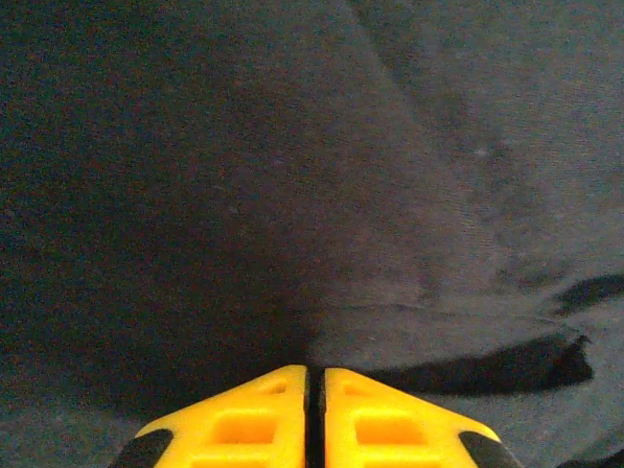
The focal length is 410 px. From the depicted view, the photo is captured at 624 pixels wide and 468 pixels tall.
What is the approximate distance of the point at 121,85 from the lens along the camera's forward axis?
2.83 inches

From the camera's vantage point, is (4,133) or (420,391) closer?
(4,133)

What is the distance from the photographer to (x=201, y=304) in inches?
3.75

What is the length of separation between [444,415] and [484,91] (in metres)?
0.069

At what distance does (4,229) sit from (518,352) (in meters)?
0.142

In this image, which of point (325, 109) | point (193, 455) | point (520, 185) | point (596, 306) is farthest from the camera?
point (596, 306)

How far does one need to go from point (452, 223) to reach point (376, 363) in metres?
0.042

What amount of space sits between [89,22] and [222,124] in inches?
1.04

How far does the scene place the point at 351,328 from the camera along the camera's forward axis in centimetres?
10.6

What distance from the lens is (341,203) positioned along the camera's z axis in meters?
0.094

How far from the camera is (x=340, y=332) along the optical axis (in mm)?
106

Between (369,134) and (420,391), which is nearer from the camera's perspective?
(369,134)

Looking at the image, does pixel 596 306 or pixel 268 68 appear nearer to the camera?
pixel 268 68

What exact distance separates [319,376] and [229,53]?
0.076 metres

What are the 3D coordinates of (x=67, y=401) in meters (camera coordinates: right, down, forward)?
(-0.056, 0.038, 0.093)

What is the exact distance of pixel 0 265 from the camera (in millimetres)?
78

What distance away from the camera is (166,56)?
0.232 ft

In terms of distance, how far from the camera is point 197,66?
0.072 metres

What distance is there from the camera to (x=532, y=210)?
0.359 ft

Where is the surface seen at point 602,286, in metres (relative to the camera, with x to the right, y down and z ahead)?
(0.094, 0.017, 0.131)

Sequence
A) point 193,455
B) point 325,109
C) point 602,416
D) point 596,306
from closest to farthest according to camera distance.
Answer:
point 193,455
point 325,109
point 596,306
point 602,416

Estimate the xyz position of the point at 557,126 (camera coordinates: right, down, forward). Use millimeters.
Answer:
(61, -27, 101)
